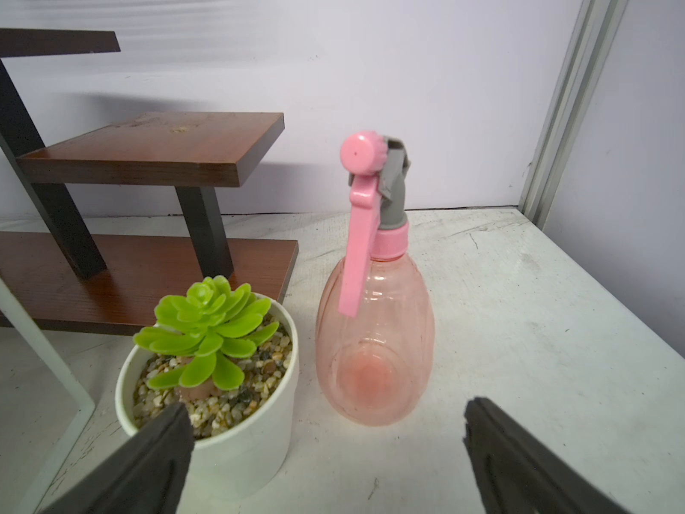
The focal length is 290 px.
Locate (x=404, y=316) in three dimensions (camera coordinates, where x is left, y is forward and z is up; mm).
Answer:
(-34, 166, -31)

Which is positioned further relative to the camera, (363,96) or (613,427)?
(363,96)

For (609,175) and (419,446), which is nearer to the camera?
(419,446)

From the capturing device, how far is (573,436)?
21.1 centimetres

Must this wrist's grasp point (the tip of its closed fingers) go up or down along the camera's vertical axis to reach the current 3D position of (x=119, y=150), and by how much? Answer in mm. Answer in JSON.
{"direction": "up", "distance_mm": 117}

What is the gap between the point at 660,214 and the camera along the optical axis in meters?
0.31

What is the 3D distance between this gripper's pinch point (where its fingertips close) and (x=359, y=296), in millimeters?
49

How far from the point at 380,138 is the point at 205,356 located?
0.389 ft

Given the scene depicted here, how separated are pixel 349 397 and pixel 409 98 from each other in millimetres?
362

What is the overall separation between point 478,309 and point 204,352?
271mm

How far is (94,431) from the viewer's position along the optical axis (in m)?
0.20

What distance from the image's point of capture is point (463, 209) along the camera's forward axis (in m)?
0.49

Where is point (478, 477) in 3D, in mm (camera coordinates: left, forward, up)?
(-42, 93, -64)

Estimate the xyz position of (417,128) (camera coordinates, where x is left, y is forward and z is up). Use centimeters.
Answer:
(-10.7, 41.8, 17.2)

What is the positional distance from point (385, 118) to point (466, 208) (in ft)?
0.66

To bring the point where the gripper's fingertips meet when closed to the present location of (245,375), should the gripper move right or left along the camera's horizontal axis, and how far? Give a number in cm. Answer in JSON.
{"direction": "left", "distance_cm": 4.6}

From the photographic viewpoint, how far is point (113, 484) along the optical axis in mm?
60

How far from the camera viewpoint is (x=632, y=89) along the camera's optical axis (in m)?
0.33

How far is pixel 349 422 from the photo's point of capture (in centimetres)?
21.3

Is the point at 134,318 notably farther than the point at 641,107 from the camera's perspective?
No

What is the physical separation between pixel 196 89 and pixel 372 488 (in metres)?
0.45

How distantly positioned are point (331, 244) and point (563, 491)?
346 mm

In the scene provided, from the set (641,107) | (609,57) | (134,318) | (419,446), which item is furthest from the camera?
(609,57)

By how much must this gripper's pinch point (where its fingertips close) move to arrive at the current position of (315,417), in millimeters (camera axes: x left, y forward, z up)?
(16, 119, -62)

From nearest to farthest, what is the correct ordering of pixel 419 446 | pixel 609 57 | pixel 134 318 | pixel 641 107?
1. pixel 419 446
2. pixel 134 318
3. pixel 641 107
4. pixel 609 57

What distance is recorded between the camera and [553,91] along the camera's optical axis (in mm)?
402

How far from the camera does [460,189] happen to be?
47.2 centimetres
